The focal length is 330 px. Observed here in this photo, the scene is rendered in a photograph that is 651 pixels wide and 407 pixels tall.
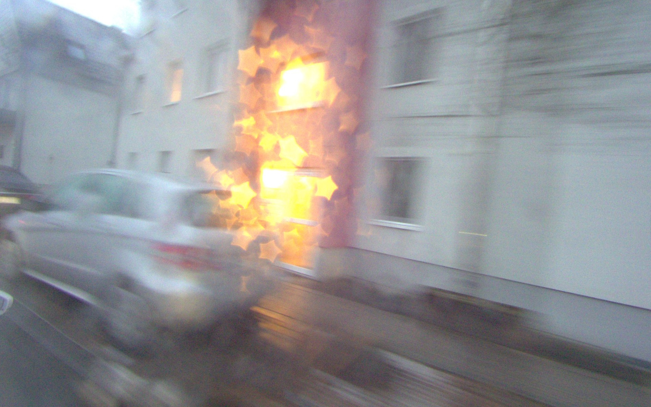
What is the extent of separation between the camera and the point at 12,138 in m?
15.4

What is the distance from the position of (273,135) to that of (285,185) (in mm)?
1216

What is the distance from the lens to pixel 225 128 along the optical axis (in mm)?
8261

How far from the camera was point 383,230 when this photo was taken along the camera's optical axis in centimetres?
682

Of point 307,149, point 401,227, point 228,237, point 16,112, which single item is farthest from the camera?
point 16,112

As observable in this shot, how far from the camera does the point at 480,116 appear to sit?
1.83 metres

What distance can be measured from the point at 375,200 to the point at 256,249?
3.95 m

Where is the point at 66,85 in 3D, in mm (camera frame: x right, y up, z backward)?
(-12725, 5985, -16379)

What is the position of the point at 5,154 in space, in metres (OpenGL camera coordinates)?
(-15.21, 2.65, -15.81)

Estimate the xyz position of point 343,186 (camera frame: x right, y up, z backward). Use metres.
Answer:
(0.33, 0.52, -6.82)

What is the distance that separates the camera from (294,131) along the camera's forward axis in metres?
7.39

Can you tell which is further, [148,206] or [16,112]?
[16,112]

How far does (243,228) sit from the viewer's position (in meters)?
3.36

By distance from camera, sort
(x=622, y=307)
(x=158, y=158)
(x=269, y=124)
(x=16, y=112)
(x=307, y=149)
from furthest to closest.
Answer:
(x=16, y=112)
(x=158, y=158)
(x=269, y=124)
(x=307, y=149)
(x=622, y=307)

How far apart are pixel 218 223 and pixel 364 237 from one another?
14.4 ft

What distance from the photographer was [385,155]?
22.6 feet

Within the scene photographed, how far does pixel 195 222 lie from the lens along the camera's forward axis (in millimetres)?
2991

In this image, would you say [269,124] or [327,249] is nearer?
[327,249]

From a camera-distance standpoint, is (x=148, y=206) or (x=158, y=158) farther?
(x=158, y=158)

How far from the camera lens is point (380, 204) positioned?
705 centimetres

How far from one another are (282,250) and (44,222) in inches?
112

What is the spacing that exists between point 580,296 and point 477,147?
8.60ft

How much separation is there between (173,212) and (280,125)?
5.13 meters
